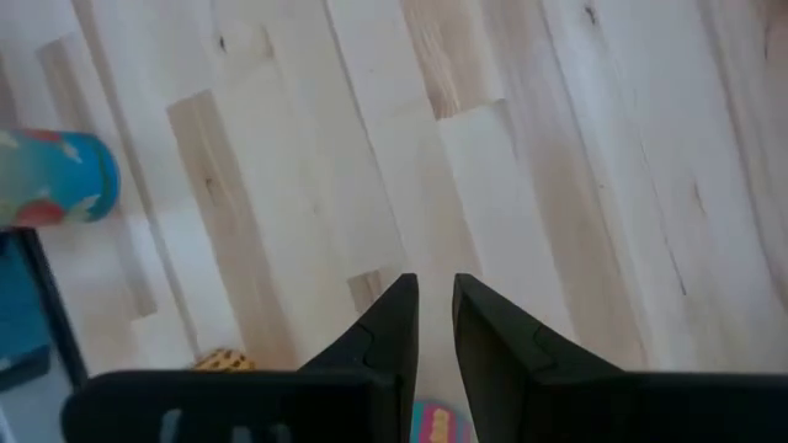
**Question:** State the distance between the gripper fingertips and the blue can at pixel [58, 167]. (Unit: m) Tell me briefly.
**Answer:** 0.272 m from the fingertips.

